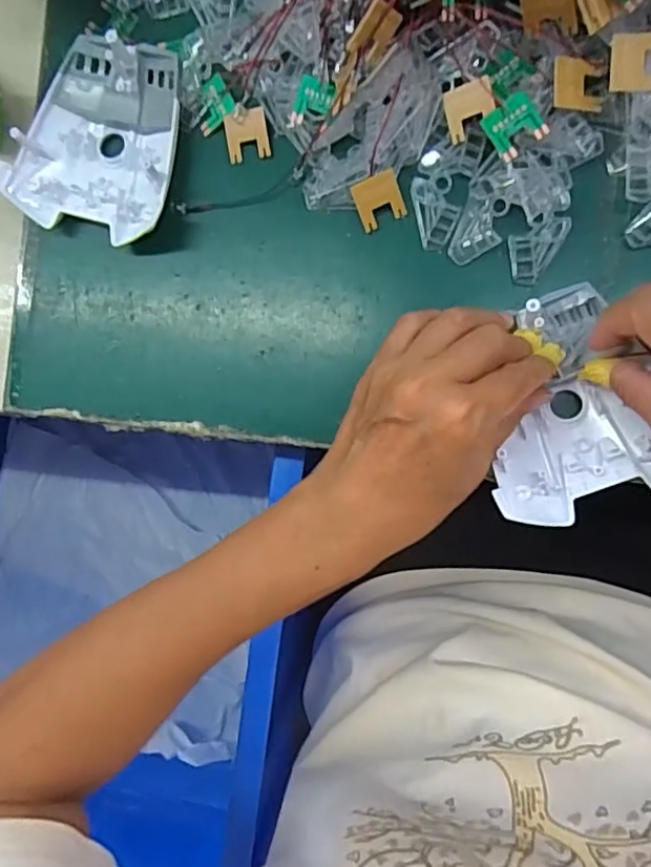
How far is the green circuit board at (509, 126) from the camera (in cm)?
30.6
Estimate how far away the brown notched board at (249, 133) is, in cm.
35.2
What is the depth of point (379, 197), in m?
0.335
